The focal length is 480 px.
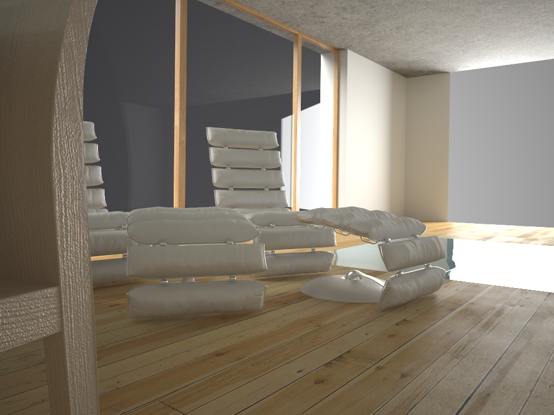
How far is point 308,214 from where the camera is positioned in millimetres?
2403

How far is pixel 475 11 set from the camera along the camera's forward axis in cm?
513

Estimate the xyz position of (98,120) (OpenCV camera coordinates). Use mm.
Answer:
(-1390, -568, 3729)

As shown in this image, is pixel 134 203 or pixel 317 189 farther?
pixel 317 189

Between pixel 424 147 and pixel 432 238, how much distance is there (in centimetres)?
600

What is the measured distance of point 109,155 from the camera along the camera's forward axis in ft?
12.5

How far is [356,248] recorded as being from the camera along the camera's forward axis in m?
4.27

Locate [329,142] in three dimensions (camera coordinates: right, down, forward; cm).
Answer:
(72, -69, 654)

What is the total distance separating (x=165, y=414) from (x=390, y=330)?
0.99 meters

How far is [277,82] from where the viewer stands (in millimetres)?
5566

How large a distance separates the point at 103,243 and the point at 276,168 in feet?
10.8

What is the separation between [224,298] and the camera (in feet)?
6.42

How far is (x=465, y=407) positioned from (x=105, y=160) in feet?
10.7

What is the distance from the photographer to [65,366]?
1.69ft

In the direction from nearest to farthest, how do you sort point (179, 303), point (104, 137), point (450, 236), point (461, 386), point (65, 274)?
point (65, 274) → point (461, 386) → point (179, 303) → point (104, 137) → point (450, 236)

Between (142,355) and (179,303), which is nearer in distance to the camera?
(142,355)

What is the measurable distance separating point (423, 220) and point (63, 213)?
8.07 metres

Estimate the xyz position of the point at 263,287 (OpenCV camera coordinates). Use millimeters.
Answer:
(-56, 400, 2024)

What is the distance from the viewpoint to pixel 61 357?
0.52 meters

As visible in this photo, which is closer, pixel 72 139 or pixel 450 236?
pixel 72 139

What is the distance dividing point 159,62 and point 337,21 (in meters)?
2.30

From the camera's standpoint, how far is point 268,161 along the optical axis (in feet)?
11.6

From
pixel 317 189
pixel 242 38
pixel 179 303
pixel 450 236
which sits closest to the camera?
pixel 179 303
